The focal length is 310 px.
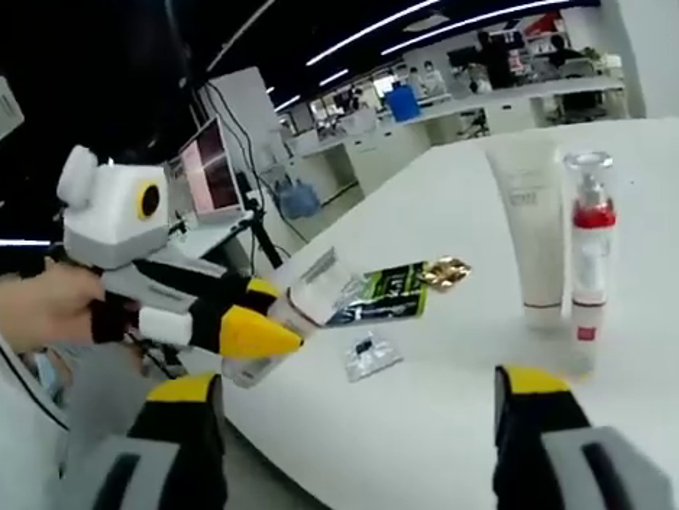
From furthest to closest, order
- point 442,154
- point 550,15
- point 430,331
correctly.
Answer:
1. point 550,15
2. point 442,154
3. point 430,331

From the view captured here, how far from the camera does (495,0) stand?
328.3 cm

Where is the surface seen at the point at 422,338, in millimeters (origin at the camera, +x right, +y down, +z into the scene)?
(91, 94, 322)

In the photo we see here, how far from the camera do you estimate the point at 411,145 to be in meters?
2.623

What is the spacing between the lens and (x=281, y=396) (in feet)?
1.086

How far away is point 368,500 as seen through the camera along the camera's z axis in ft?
0.595

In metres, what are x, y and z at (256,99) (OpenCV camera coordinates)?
(-1.357, -2.465, 4.288)

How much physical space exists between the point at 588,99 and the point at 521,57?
2030mm

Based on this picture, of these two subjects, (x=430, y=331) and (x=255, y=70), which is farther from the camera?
(x=255, y=70)

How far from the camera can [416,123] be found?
8.674 ft

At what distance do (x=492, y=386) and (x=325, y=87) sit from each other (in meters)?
6.022

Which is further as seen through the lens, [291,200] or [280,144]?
[280,144]

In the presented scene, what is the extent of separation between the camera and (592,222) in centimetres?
16.2

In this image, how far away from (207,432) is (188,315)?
96 millimetres

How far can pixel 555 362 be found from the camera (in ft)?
0.684

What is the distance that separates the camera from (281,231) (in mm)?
2560

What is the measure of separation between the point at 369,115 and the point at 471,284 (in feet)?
9.994
